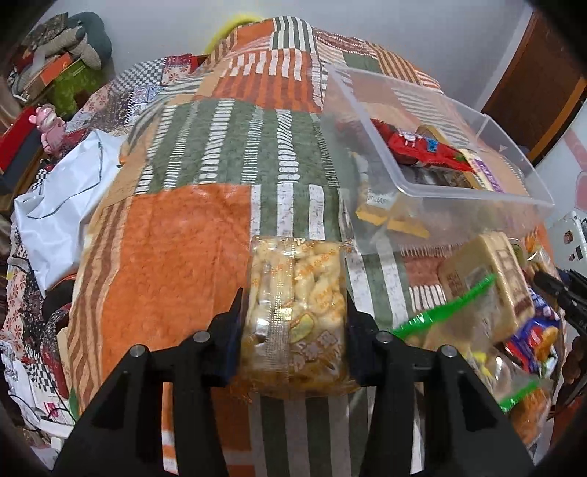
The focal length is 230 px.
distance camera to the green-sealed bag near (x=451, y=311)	104 mm
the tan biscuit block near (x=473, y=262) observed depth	117 mm
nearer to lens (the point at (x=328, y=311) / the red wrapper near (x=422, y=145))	the point at (x=328, y=311)
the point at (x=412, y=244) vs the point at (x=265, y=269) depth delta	45 mm
